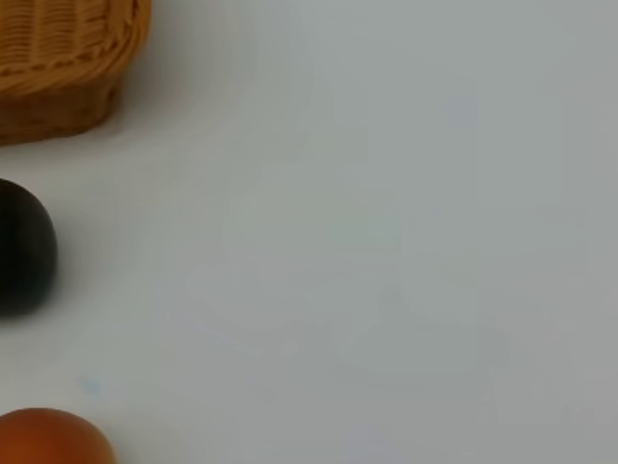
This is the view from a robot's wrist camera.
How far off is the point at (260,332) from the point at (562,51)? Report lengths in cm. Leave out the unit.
22.6
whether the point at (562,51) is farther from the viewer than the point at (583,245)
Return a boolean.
True
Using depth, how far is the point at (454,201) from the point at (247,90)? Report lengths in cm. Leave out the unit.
13.2
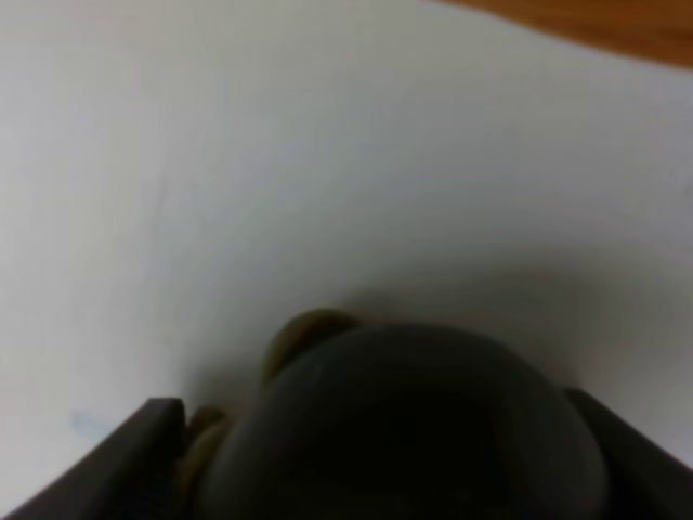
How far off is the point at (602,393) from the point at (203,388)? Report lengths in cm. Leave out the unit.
7.4
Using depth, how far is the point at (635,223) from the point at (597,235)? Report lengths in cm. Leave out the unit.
0.6
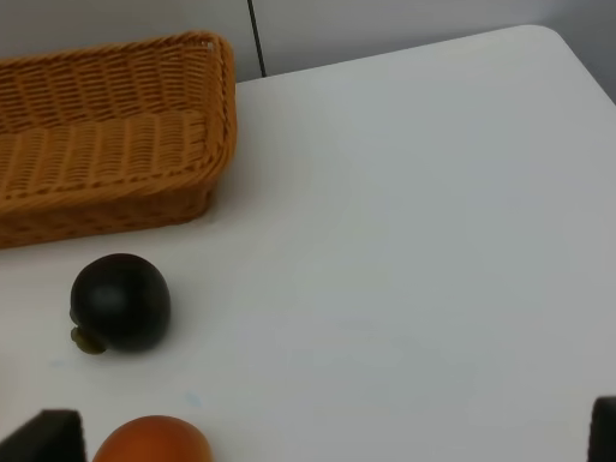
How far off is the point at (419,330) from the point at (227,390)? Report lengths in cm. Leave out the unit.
12.4
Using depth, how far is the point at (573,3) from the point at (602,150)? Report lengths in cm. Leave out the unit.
18.1
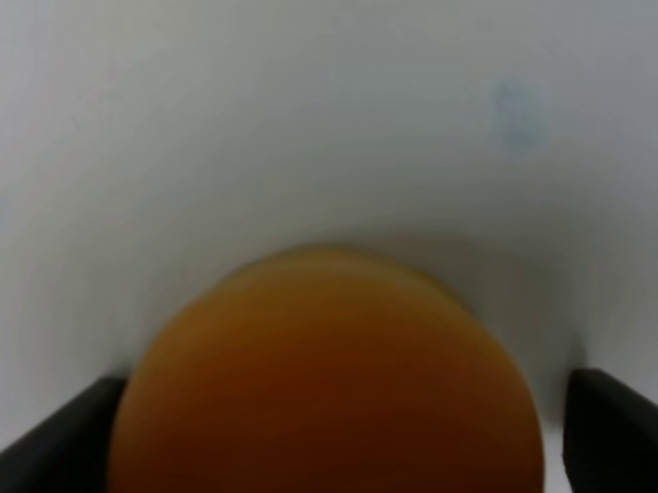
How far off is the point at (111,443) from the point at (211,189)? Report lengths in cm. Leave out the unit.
4.5
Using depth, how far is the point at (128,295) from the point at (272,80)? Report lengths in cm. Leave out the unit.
4.7
